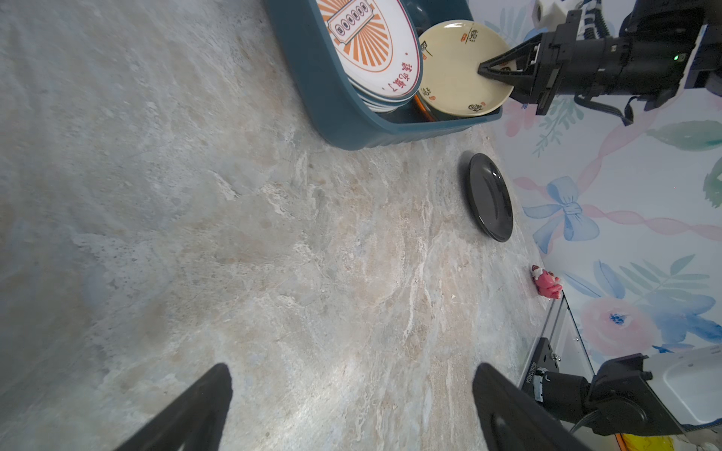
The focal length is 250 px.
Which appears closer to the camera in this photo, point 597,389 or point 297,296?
point 297,296

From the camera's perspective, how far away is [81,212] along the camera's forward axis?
0.138m

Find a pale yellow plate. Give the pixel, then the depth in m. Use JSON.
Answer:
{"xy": [454, 66], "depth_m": 0.380}

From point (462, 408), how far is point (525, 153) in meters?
0.539

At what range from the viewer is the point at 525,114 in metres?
0.567

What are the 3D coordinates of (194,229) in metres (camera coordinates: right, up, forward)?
(-0.108, 0.001, 0.170)

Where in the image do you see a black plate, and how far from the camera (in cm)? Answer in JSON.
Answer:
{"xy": [489, 198], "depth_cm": 44.7}

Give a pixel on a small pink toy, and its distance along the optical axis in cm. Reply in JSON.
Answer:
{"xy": [548, 282], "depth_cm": 49.7}

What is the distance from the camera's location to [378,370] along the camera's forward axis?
0.776ft

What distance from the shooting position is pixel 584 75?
0.991 feet

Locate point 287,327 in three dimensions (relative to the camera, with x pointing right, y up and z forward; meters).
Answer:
(-0.052, -0.070, 0.193)

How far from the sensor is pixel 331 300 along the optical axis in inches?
8.73

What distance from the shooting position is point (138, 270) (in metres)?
0.148

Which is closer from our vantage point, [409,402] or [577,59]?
[409,402]

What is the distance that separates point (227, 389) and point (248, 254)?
111mm

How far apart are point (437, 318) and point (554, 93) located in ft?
1.019

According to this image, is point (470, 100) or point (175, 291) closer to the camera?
point (175, 291)

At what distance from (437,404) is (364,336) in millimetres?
125

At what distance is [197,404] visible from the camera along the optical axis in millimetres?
70

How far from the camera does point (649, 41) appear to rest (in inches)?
10.85
